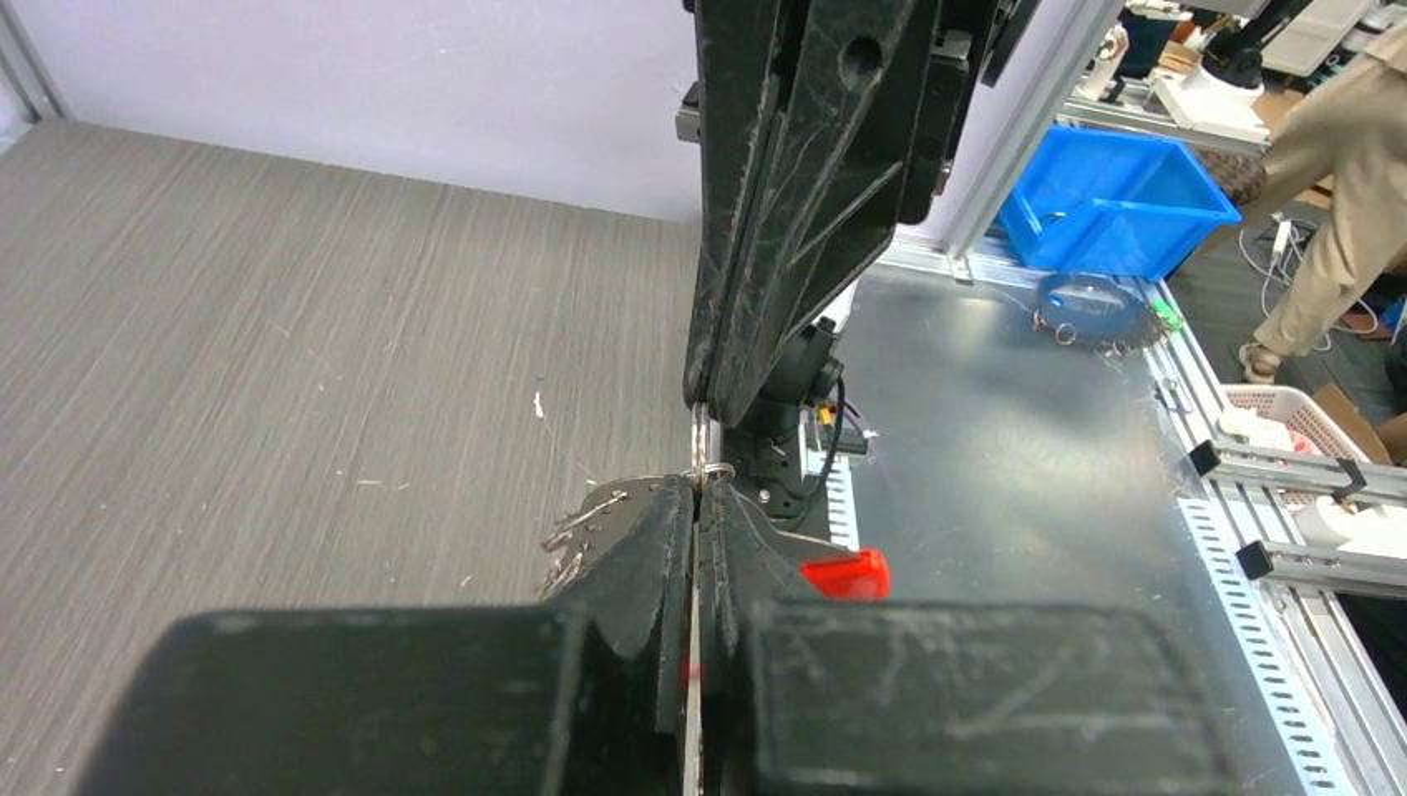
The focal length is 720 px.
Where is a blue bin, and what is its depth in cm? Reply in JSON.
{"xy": [1105, 223], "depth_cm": 82.5}
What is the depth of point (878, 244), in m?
0.195
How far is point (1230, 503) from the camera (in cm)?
70.0
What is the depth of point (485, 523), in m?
0.550
